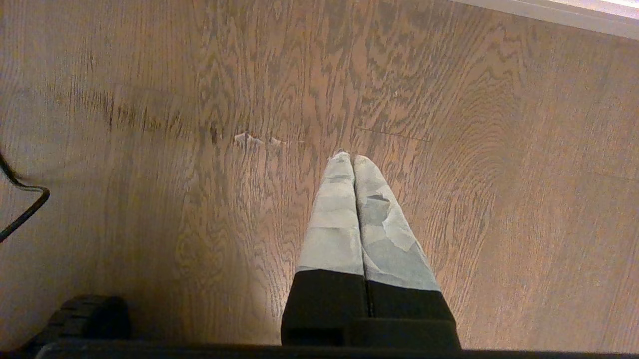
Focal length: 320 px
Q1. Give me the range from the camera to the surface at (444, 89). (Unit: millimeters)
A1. about 548 millimeters

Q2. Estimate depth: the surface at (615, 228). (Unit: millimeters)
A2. about 604 millimeters

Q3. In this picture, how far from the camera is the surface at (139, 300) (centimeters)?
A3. about 58.9 centimeters

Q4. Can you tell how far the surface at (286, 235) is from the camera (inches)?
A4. about 22.8 inches

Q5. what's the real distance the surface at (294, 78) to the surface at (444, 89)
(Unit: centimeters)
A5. about 25.7 centimeters

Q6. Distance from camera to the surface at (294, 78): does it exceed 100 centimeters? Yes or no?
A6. no

